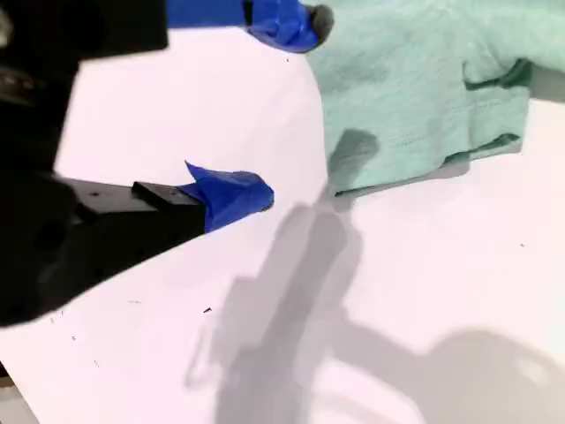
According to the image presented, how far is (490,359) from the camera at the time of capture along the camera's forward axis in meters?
0.113

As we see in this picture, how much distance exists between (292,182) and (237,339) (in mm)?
79

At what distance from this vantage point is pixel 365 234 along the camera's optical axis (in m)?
0.139

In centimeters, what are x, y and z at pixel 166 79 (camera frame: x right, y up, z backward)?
(-7.5, 7.7, -21.3)

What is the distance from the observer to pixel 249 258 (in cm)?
16.6

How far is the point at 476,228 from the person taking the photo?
11.9cm

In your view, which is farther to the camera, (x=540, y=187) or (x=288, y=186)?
(x=288, y=186)

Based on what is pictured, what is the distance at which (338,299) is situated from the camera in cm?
14.2

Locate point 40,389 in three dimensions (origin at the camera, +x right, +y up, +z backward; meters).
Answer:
(-0.168, -0.130, -0.251)

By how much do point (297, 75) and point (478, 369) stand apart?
0.135 metres

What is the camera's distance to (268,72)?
0.173 meters

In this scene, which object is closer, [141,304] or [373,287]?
[373,287]

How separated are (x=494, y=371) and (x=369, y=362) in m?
0.039

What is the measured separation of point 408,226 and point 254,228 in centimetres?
6.8

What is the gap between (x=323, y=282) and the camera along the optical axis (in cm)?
14.5

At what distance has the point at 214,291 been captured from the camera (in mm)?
176
